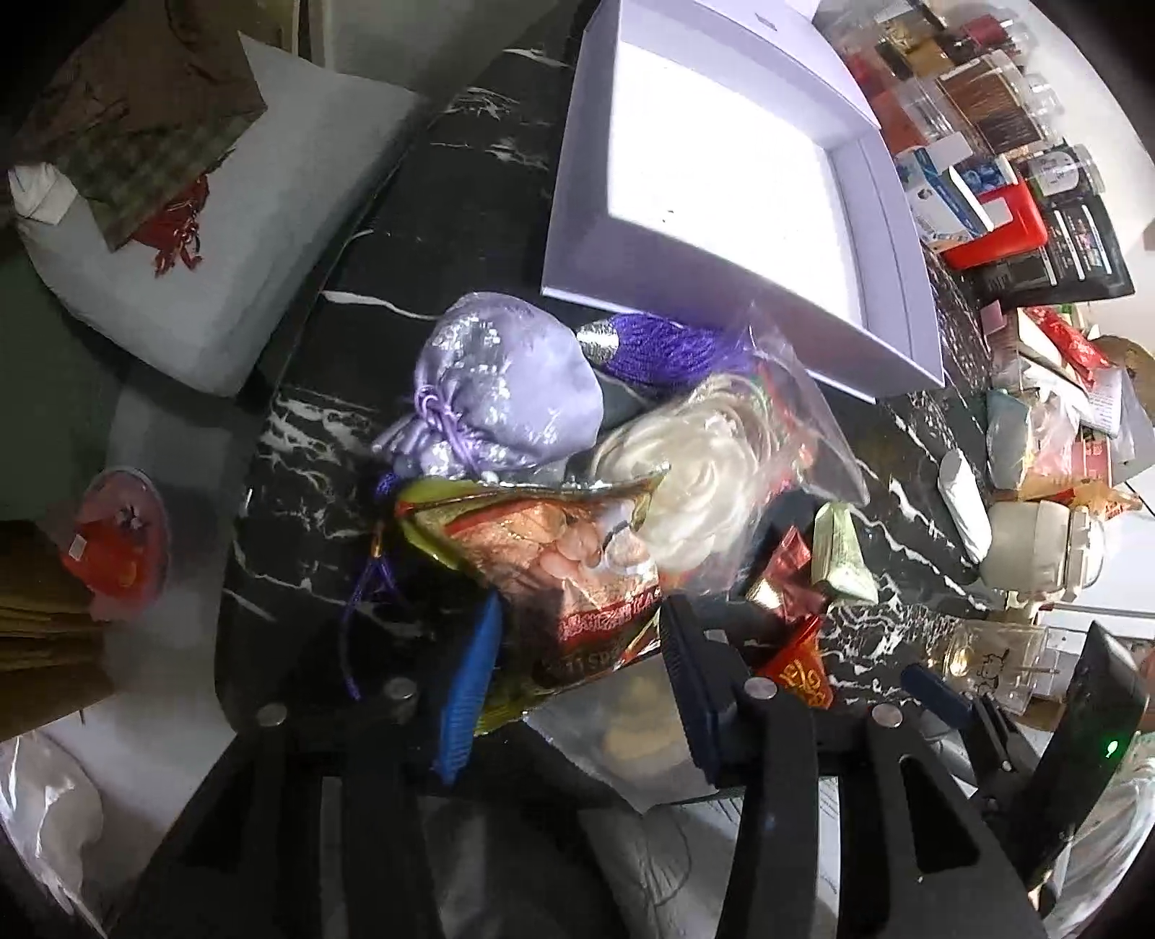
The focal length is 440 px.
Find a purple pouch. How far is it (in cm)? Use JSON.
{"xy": [507, 392], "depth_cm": 12.1}
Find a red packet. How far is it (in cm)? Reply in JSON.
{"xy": [795, 667], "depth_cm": 18.3}
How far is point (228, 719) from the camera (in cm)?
11.8
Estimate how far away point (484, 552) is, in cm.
11.8
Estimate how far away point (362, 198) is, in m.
0.417
